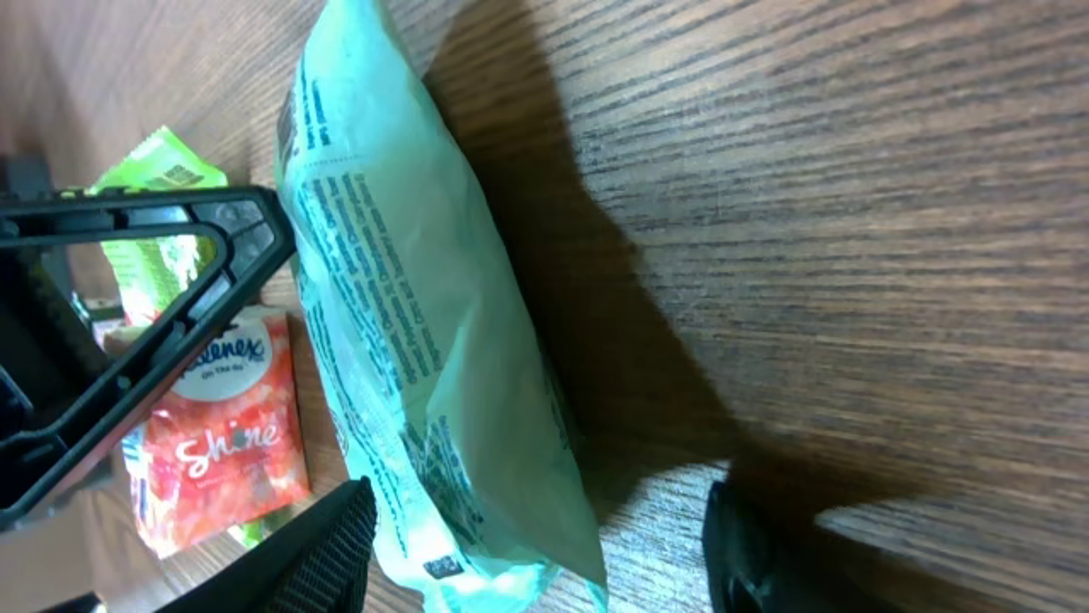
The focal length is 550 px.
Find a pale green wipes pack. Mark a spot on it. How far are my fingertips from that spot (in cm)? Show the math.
Where the fingertips would meet: pixel (538, 507), depth ≈ 9.5 cm
Pale green wipes pack: pixel (436, 380), depth ≈ 9.4 cm
Ahead = object depth - fingertip depth = 9.4 - 9.5 = -0.1 cm
Right of the fingertips ≈ -1.7 cm
Down from the fingertips ≈ -2.2 cm
Straight-line distance = √(ahead² + right² + down²) = √((-0.1)² + (-1.7)² + (-2.2)²) = 2.8 cm
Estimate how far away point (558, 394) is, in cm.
11.5
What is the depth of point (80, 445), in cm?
11.2
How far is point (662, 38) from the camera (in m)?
0.092
